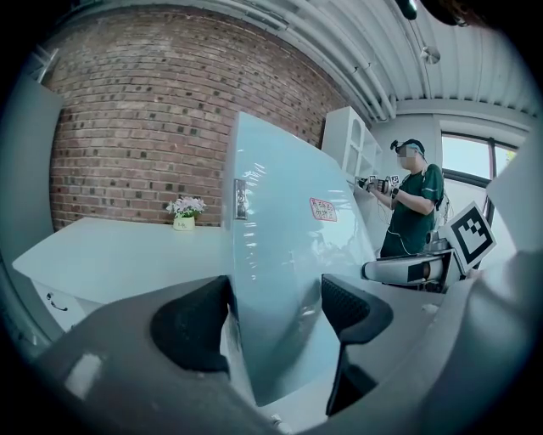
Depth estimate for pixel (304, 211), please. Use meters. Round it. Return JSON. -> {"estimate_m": 0.11}
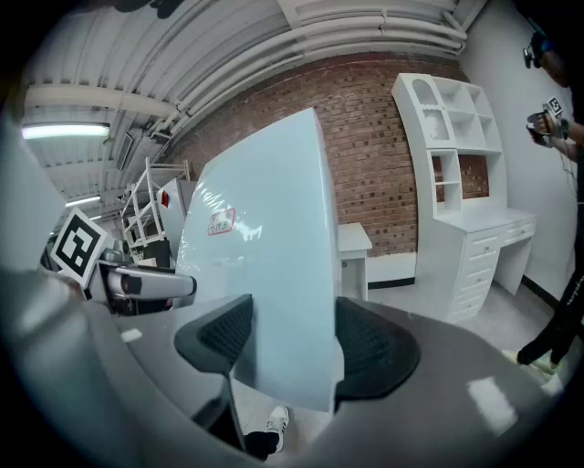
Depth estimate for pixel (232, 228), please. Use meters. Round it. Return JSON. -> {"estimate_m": 0.13}
